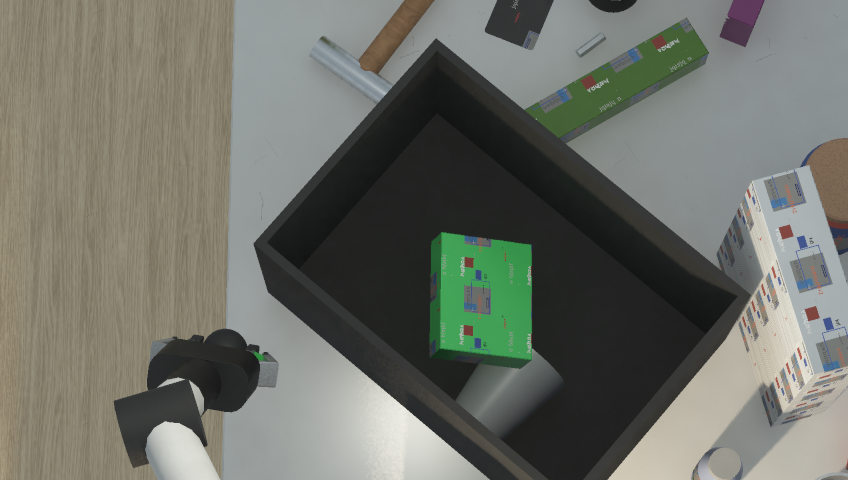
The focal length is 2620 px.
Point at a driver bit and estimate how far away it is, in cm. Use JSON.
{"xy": [590, 45], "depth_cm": 268.2}
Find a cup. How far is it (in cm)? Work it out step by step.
Position in the image: (509, 393)
Edges: (488, 365), (530, 414)
Span in the image = √((530 − 488)² + (414 − 365)²) = 65 px
Physical span ≈ 6.3 cm
Depth = focal length × physical span ÷ span in the image = 2620 × 6.3 ÷ 65 = 253.9 cm
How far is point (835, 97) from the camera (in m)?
2.68
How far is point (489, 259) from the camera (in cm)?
252.3
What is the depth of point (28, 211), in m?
3.28
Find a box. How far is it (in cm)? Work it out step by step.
Position in the image: (621, 82)
Edges: (606, 63), (630, 105)
Span in the image = √((630 − 606)² + (105 − 63)²) = 48 px
Physical span ≈ 4.9 cm
Depth = focal length × physical span ÷ span in the image = 2620 × 4.9 ÷ 48 = 267.5 cm
